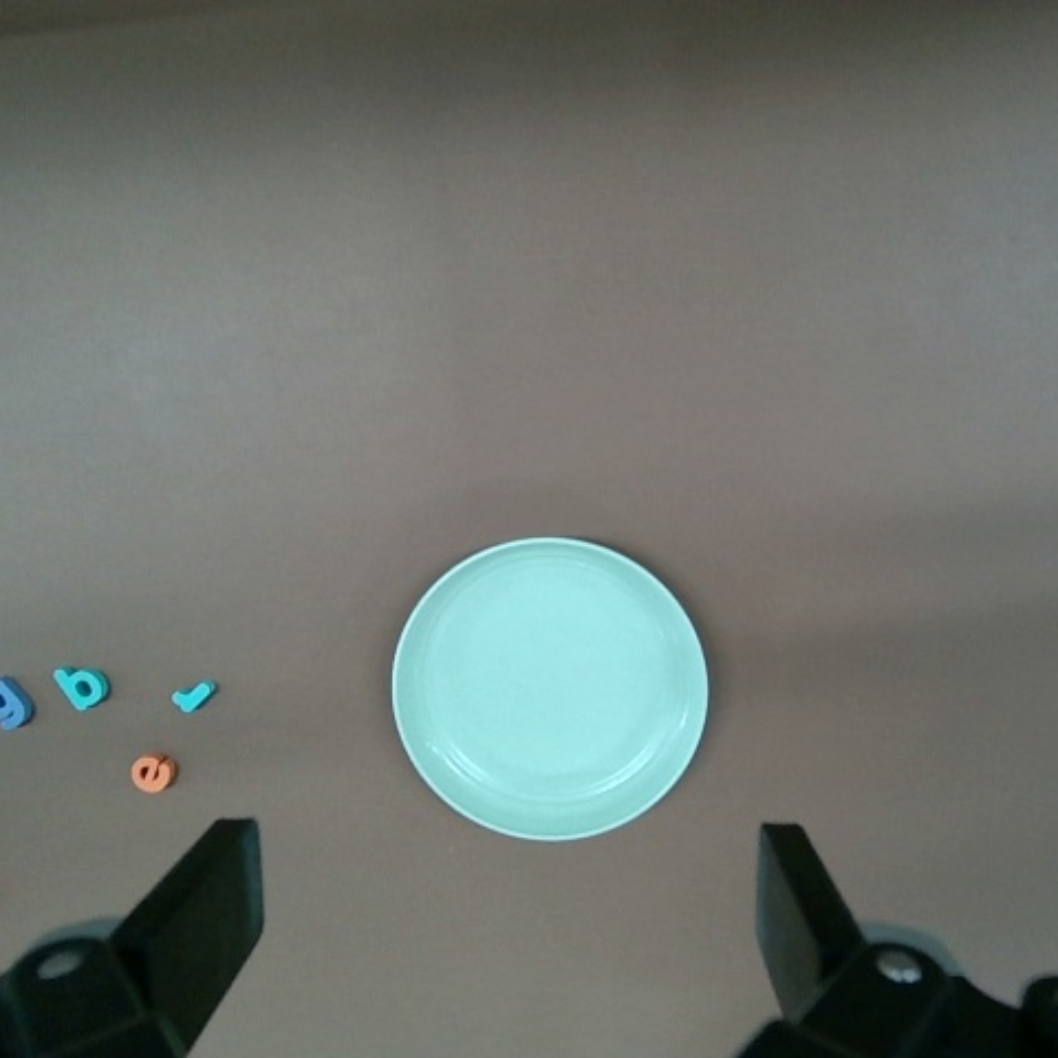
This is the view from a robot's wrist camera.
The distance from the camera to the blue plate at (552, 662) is 55.5 centimeters.
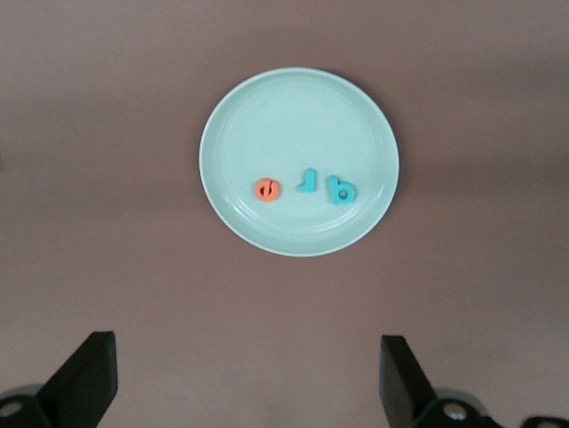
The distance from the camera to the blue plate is 45.8 centimeters.
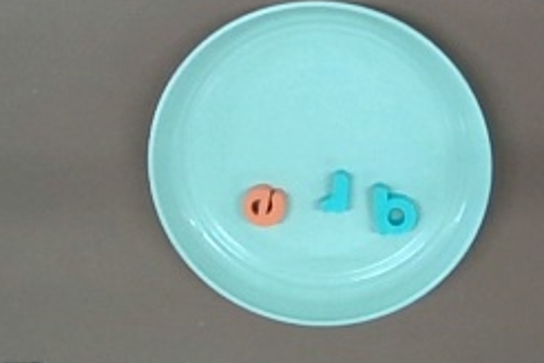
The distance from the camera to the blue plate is 51.3 centimeters.
